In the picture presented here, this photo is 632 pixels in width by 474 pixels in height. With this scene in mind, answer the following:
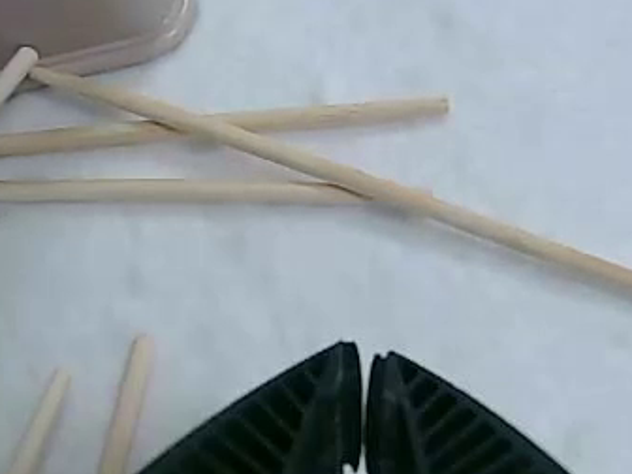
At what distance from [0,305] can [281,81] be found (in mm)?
97

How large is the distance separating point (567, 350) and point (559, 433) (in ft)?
0.066

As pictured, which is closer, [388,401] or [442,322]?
[388,401]

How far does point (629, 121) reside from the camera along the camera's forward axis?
8.65 inches

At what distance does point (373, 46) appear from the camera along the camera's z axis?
0.246m

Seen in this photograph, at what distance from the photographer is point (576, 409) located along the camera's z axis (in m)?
0.192

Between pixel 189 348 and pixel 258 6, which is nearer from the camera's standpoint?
pixel 189 348

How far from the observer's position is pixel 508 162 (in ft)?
0.729

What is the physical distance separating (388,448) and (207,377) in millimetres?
98

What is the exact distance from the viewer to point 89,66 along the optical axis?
0.843 ft

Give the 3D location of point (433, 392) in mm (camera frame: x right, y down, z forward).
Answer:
(18, 23, 126)

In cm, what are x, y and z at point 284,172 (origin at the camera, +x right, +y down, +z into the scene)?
(-0.8, -1.8, 23.6)

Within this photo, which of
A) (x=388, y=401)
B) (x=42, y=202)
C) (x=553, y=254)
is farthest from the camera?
(x=42, y=202)

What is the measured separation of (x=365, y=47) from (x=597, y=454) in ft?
0.426

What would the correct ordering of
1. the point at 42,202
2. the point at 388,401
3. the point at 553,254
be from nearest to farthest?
the point at 388,401 < the point at 553,254 < the point at 42,202

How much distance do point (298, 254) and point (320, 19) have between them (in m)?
0.075

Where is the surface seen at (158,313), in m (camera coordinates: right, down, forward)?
(-0.040, 0.020, 0.225)

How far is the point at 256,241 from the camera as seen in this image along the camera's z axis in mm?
228

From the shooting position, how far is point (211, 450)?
4.31 inches

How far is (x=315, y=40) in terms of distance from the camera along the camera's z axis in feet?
0.824

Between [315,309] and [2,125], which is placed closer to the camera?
[315,309]

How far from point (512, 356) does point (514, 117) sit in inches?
2.65

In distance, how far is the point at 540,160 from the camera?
22.0 centimetres
